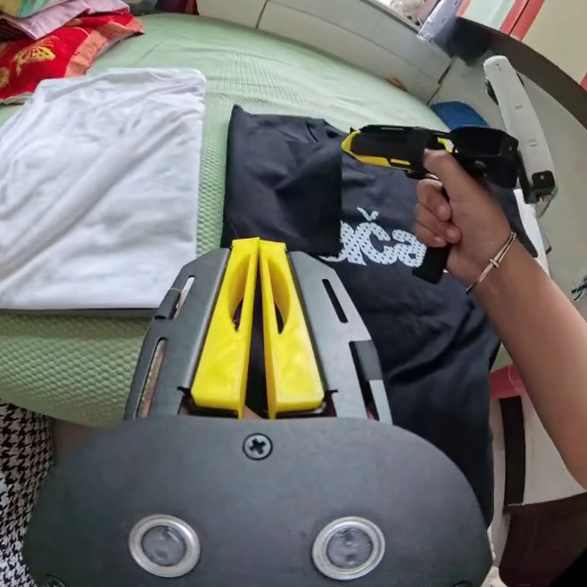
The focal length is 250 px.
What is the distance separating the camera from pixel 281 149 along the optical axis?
0.357 metres

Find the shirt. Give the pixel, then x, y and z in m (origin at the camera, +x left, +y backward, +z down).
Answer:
(384, 322), at (-0.115, -0.308, 0.038)

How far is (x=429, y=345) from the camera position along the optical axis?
317mm

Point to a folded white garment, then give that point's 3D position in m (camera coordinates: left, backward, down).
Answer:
[79,178], at (0.212, -0.173, -0.108)

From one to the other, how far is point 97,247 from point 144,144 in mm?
133

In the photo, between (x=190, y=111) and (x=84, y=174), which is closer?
(x=84, y=174)

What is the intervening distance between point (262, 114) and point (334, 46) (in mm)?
1363

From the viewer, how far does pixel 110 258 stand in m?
0.187

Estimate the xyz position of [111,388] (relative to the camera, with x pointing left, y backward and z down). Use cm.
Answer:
(15.9, -18.3, 9.3)

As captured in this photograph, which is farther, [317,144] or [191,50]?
[191,50]

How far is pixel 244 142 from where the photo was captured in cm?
31.8

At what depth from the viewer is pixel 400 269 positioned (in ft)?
1.165

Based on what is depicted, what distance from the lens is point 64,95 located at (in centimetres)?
18.1

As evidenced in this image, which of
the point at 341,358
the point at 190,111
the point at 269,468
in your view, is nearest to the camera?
the point at 269,468

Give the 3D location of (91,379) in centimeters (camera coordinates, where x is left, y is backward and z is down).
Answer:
(17.7, -17.5, 8.6)

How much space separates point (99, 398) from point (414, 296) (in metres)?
0.393

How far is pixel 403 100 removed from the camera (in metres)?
1.050

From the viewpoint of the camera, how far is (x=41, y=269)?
15.0 cm

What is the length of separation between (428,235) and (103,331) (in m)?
0.311
